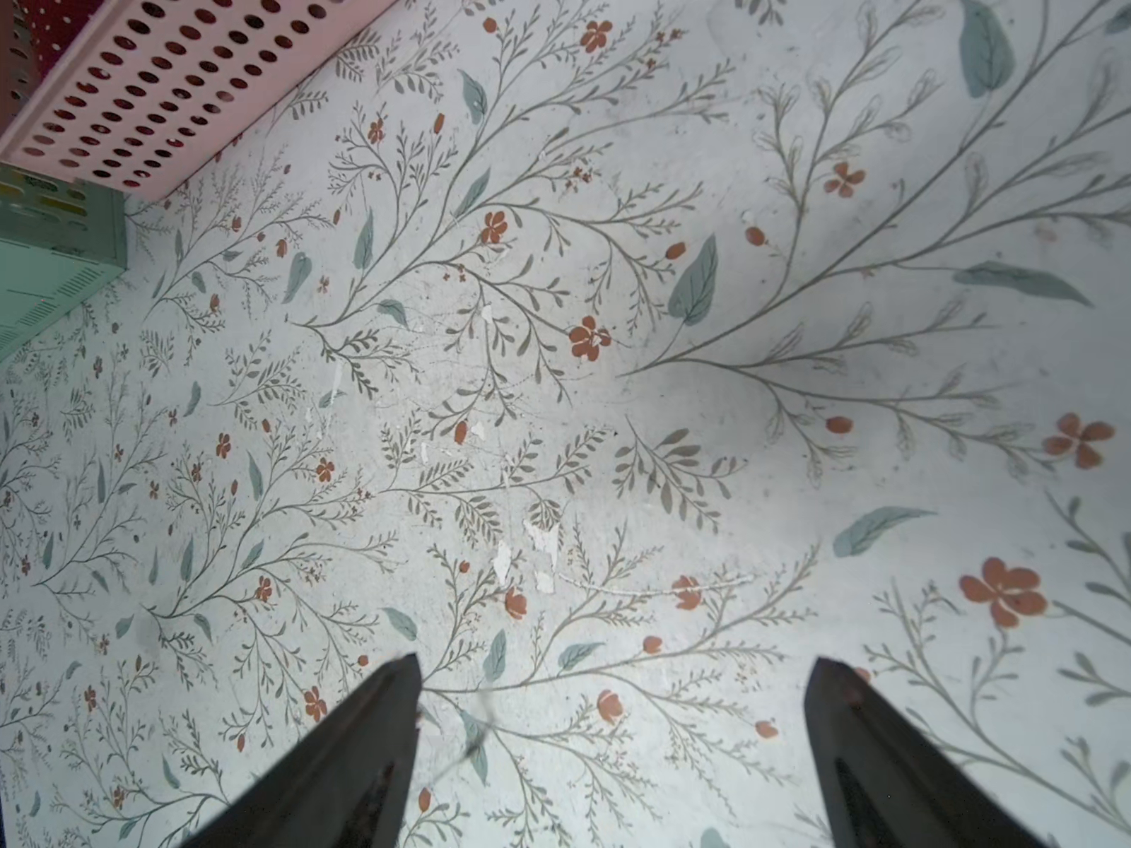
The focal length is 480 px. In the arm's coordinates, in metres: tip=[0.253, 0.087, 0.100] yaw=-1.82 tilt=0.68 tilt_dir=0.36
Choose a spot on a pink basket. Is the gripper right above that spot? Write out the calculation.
Pink basket: pixel (145, 94)
Where the gripper would land: (733, 582)
Gap right in the picture ~ -0.326 m
Gap up in the picture ~ 0.240 m
Picture right, in the arm's axes = (cos(yaw), sin(yaw)) = (cos(-1.82), sin(-1.82)) = (-0.247, -0.969)
Picture up, in the arm's axes = (-sin(yaw), cos(yaw)) = (0.969, -0.247)
Move = gap right * picture right + gap up * picture up = -0.326 * (-0.247, -0.969) + 0.240 * (0.969, -0.247) = (0.313, 0.257) m
New position = tip + move = (0.253, 0.087) + (0.313, 0.257) = (0.566, 0.344) m
Distance to move = sqrt(0.313**2 + 0.257**2) = 0.405 m
Lined up (within 0.02 m)? 0.405 >= 0.02, so no
